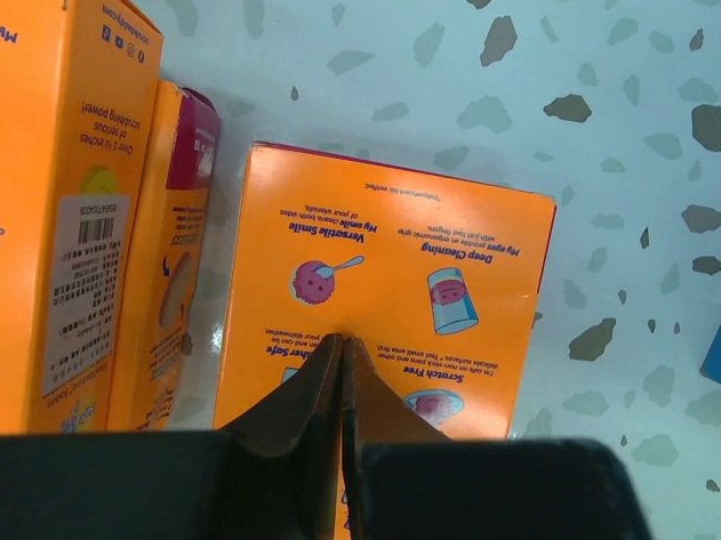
distance from camera to point (640,436)? 19.9 centimeters
distance from camera to point (346,195)? 14.4 centimeters
How much extra distance from the camera does point (511,50) have compared with point (91,298)? 5.5 centimeters
For this image, is the camera closer to point (107,265) or not, when compared with point (51,180)? (Y/N) N
Work out how far point (96,156) is from point (107,265). 3.2 centimeters
What's the camera depth reading for point (96,156)? 11.1 centimeters
how far away is point (511,50) from point (640,436) 17.9 centimeters
